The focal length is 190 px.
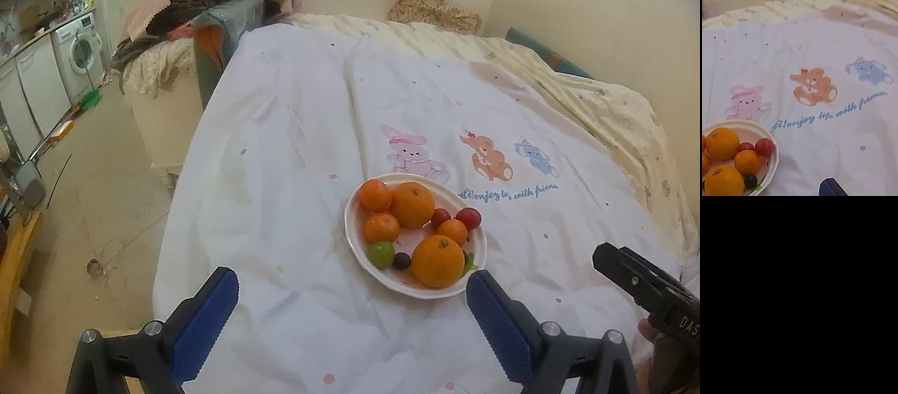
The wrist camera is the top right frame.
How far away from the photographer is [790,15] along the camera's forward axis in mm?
949

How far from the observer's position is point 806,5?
1.015m

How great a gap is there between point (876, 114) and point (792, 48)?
14.35 inches

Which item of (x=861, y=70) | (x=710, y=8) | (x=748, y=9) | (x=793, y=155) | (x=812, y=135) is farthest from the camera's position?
(x=710, y=8)

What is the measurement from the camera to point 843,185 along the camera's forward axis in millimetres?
264

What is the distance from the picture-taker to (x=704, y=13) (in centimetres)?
125.9

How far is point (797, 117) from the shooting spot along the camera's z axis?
0.390 m

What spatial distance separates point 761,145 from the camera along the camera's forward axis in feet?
0.997

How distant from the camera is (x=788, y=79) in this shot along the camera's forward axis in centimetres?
49.4

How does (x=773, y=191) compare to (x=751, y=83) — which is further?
(x=751, y=83)

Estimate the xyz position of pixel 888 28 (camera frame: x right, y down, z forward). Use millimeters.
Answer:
(357, -268, 664)

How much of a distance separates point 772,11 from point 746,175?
38.69 inches

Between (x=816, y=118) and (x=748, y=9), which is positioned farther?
(x=748, y=9)

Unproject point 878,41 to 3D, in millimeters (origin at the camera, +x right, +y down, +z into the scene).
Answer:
(282, -195, 613)

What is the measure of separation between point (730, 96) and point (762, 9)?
0.782 metres

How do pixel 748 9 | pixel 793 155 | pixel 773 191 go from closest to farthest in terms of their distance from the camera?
pixel 773 191, pixel 793 155, pixel 748 9

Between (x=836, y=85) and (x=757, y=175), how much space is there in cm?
27.2

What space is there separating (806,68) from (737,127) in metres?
0.254

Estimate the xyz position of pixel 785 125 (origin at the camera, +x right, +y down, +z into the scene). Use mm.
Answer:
(-27, 53, 373)

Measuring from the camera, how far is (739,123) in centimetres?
37.4

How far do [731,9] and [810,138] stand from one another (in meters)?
1.502

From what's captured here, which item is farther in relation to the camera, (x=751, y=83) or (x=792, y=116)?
(x=751, y=83)

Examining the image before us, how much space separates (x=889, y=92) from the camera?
40.2 centimetres
